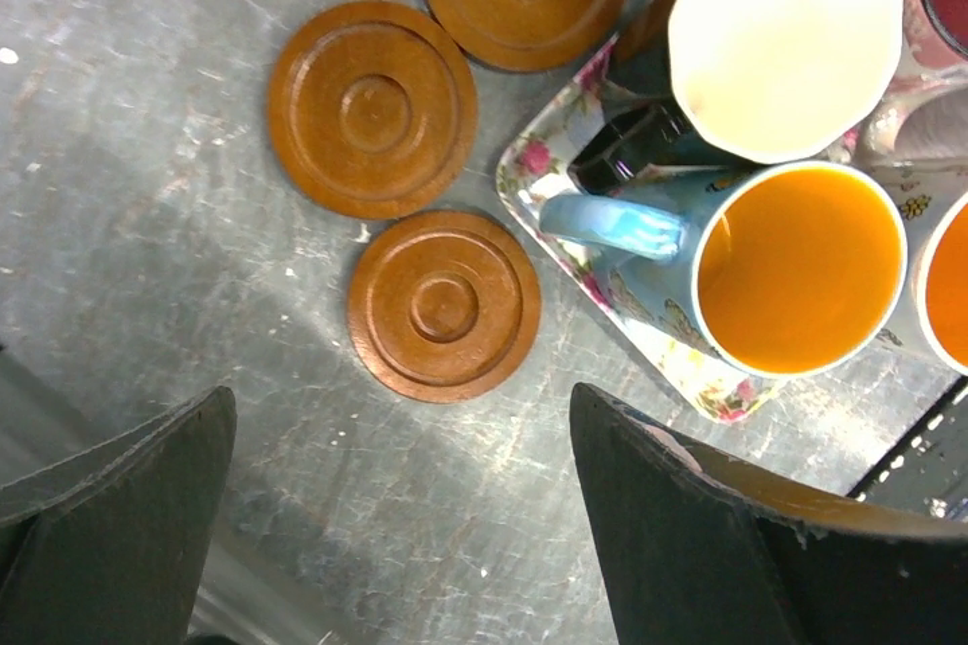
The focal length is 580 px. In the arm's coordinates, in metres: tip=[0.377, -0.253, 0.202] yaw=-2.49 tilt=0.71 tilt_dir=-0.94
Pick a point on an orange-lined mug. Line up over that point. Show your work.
Orange-lined mug: at (926, 329)
Where the gripper would land: (396, 302)
Gap right in the picture ≈ 0.205 m
Gap up in the picture ≈ 0.001 m
Picture right, in the arm's axes = (cos(yaw), sin(yaw)) = (cos(-2.49), sin(-2.49)) = (-0.795, -0.606)
Picture up, in the arm's axes = (-sin(yaw), cos(yaw)) = (0.606, -0.795)
Move = gap right × picture right + gap up × picture up = 0.205 × (-0.795, -0.606) + 0.001 × (0.606, -0.795) = (-0.162, -0.125) m
Goal = tip + move = (0.377, -0.253) + (-0.162, -0.125) = (0.215, -0.378) m
Distance to move = √((-0.162)² + (-0.125)²) = 0.205 m
Lined up before moving (within 0.02 m)? 0.205 ≥ 0.02, so no
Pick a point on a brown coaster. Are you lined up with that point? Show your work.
Brown coaster: at (371, 93)
Where the gripper would land: (396, 302)
Gap right in the picture ≈ -0.012 m
Gap up in the picture ≈ 0.111 m
Picture right, in the arm's axes = (cos(yaw), sin(yaw)) = (cos(-2.49), sin(-2.49)) = (-0.795, -0.606)
Picture up, in the arm's axes = (-sin(yaw), cos(yaw)) = (0.606, -0.795)
Move = gap right × picture right + gap up × picture up = -0.012 × (-0.795, -0.606) + 0.111 × (0.606, -0.795) = (0.077, -0.081) m
Goal = tip + move = (0.377, -0.253) + (0.077, -0.081) = (0.454, -0.334) m
Distance to move = √(0.077² + (-0.081)²) = 0.112 m
Lined up (within 0.02 m)? 0.112 ≥ 0.02, so no
